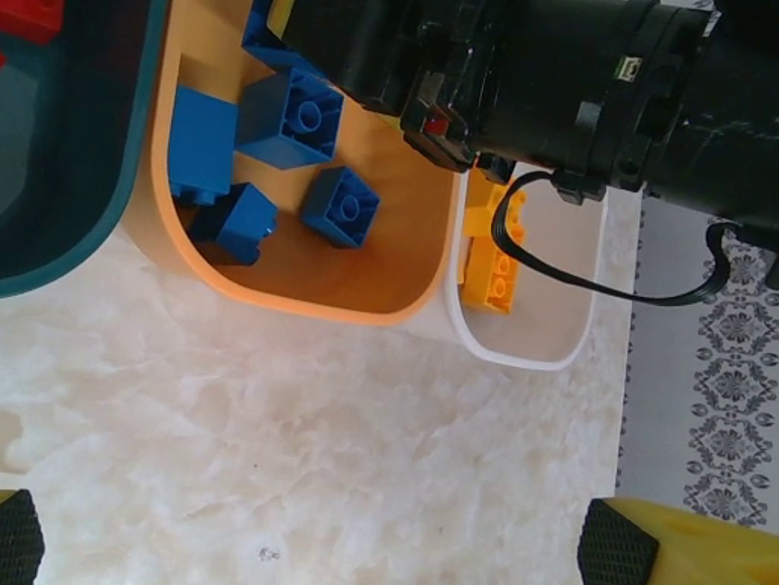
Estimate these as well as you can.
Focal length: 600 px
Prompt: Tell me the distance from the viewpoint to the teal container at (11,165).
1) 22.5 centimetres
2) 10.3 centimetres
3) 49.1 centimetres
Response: 1

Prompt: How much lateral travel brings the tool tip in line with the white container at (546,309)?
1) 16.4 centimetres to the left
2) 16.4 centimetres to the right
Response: 2

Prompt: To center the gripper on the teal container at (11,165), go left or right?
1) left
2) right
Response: 1

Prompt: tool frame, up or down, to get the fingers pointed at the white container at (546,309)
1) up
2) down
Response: 2

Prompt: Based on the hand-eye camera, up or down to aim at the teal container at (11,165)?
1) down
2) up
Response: 2

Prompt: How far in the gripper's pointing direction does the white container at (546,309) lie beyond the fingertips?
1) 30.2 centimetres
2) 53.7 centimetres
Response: 1

